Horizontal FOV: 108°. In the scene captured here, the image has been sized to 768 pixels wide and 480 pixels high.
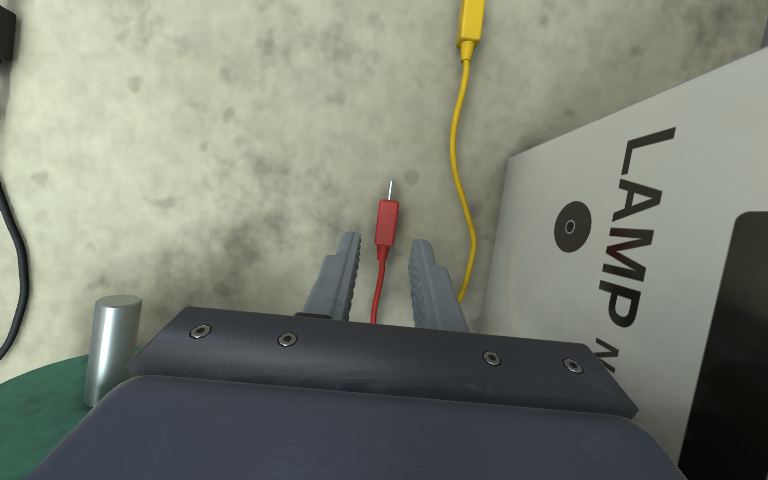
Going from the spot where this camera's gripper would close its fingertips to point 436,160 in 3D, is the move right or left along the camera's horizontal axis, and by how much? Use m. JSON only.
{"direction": "right", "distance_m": 0.035}

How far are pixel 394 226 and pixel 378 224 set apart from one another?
1.0cm

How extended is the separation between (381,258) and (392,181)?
51mm

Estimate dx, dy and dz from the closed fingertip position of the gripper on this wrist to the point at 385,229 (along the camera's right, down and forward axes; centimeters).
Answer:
(0.0, -1.3, 1.6)

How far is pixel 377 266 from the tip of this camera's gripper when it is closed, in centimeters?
3.4

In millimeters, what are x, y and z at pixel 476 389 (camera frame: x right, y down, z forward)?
(20, 33, 61)

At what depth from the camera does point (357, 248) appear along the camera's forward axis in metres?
0.142

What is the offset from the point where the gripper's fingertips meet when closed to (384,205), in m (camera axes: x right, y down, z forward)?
(0.000, -0.028, 0.015)

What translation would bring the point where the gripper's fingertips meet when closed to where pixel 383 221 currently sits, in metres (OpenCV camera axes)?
(-0.001, -0.018, 0.016)

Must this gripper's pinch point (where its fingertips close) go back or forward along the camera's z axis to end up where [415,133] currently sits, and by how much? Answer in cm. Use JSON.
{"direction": "forward", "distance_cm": 2.4}

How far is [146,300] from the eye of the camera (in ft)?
0.637

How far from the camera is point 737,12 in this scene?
0.607ft

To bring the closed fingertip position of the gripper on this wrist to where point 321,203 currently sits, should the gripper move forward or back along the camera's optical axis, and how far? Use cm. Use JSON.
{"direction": "forward", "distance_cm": 2.7}

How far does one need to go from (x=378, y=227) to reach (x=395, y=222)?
11mm

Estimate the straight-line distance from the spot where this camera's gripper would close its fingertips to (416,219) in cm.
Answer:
4.2

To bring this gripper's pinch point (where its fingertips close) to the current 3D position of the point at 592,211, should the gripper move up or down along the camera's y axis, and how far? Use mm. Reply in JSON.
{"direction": "up", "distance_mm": 17}

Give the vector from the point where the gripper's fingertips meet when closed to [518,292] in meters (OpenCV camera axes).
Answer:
(0.074, 0.023, -0.009)

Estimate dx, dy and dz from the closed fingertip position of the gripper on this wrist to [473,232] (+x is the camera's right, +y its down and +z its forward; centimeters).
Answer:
(6.0, -1.1, 2.7)

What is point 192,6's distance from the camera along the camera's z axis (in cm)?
17.8

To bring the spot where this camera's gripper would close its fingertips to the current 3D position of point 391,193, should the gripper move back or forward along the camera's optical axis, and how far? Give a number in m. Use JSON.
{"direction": "forward", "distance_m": 0.019}
